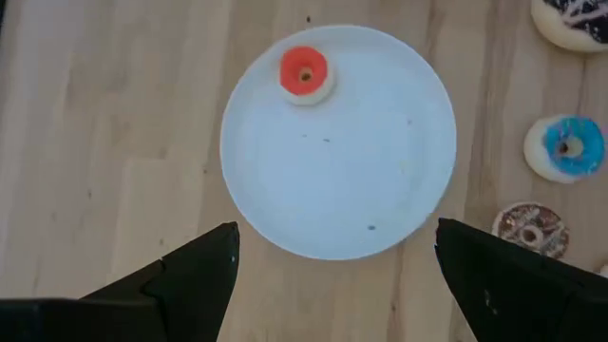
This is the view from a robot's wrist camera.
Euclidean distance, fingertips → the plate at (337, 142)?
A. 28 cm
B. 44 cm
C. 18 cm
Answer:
C
